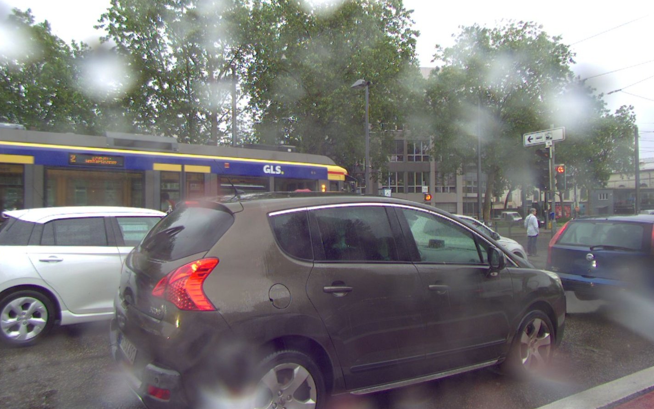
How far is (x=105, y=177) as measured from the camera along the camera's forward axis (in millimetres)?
10532

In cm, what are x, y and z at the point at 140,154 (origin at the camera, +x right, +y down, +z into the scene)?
(-471, -121, 1101)

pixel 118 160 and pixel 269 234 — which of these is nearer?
pixel 269 234

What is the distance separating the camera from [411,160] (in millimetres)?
61239

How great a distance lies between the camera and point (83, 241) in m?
5.09

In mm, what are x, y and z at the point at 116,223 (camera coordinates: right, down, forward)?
(-2617, 219, 5374)

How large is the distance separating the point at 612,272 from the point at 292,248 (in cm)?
534

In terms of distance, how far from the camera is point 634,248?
20.5 ft

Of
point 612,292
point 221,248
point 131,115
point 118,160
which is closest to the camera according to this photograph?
point 221,248

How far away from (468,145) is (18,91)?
1827 inches

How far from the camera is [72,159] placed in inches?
396

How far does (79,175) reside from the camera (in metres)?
10.2

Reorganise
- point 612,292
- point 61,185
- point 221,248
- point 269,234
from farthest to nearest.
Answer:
point 61,185 > point 612,292 > point 269,234 > point 221,248

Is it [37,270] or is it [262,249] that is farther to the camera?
[37,270]

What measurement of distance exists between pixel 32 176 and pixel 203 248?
918 cm

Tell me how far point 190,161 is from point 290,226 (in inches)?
378

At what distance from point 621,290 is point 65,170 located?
10.7 m

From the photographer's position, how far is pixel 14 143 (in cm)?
942

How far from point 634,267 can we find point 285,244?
214 inches

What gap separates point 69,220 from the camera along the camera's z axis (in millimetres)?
5006

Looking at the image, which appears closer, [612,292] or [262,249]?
[262,249]

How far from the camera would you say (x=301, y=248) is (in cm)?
290

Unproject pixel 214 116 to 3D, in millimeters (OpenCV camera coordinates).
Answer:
(-9588, -7111, 37394)
